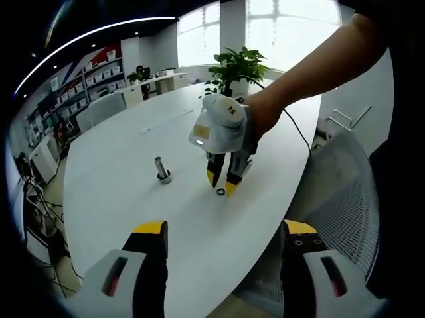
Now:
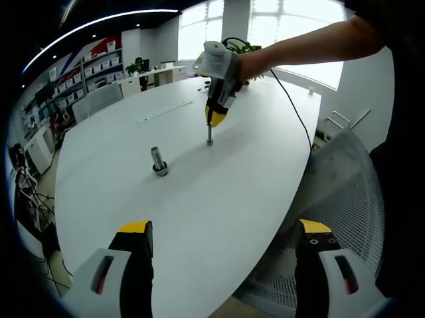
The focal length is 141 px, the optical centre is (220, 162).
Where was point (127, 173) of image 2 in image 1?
[133, 182]
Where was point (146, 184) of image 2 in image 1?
[151, 192]
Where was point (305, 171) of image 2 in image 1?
[303, 174]
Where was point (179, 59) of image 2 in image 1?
[179, 65]
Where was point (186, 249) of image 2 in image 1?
[189, 251]
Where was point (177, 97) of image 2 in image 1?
[179, 106]
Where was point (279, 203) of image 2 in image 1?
[277, 206]
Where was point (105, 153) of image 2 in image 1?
[111, 163]
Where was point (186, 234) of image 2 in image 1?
[189, 237]
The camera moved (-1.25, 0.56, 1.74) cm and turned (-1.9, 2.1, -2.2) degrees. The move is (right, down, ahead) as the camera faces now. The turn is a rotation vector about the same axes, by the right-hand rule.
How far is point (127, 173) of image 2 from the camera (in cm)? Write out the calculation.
In image 1: (133, 182)
Lens distortion: too large to triangulate
Depth ≈ 29.1 cm
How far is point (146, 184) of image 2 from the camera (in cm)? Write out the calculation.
In image 1: (151, 192)
Lens distortion: too large to triangulate
Depth ≈ 27.4 cm
